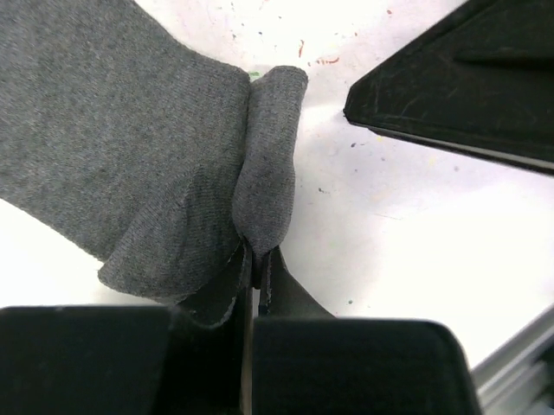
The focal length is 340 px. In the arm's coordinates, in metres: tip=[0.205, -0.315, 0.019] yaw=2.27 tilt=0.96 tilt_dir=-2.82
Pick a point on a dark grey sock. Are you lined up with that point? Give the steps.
Dark grey sock: at (264, 192)
Going straight down, the gripper lands at: (258, 248)
Gap right in the picture ≈ -0.003 m
Gap up in the picture ≈ 0.025 m
Picture right, in the arm's axes = (cos(yaw), sin(yaw)) = (cos(2.27), sin(2.27)) = (-0.644, 0.765)
Picture up, in the arm's axes = (-sin(yaw), cos(yaw)) = (-0.765, -0.644)
Move = gap right · picture right + gap up · picture up = -0.003 · (-0.644, 0.765) + 0.025 · (-0.765, -0.644) = (-0.017, -0.018) m
Target = tip + move = (0.205, -0.315) + (-0.017, -0.018) = (0.188, -0.333) m
Distance to move = √((-0.017)² + (-0.018)²) = 0.025 m
Lined up (within 0.02 m)? 0.025 ≥ 0.02, so no
